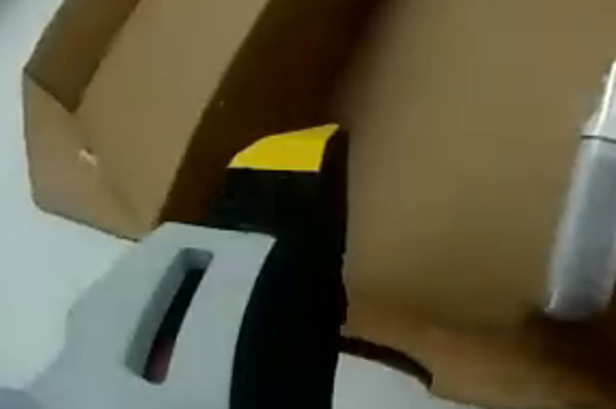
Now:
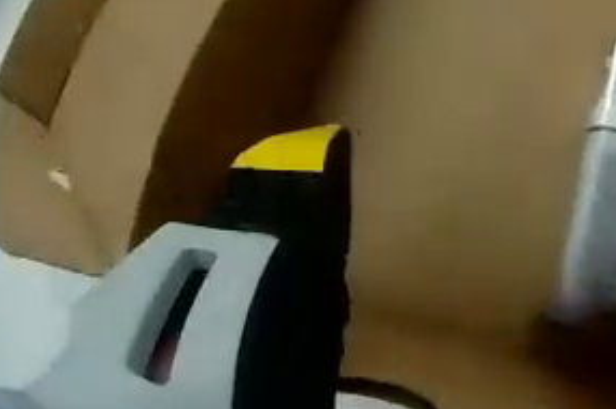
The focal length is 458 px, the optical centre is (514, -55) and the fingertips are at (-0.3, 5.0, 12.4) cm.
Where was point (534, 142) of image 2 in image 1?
[533, 146]
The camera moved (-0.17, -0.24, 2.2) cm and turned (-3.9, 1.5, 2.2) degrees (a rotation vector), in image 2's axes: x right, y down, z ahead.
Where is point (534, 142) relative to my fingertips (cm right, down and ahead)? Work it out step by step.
Same point in image 1: (533, 146)
Lens distortion: too large to triangulate
Estimated depth ~ 18.2 cm
Right of the camera ~ 0.8 cm
Down from the camera ~ 8.4 cm
Offset = (right, down, depth) - fingertips = (0.8, 8.4, 18.2) - (-0.3, 5.0, 12.4) = (1.1, 3.4, 5.8) cm
Would the fingertips close on that exact spot? no
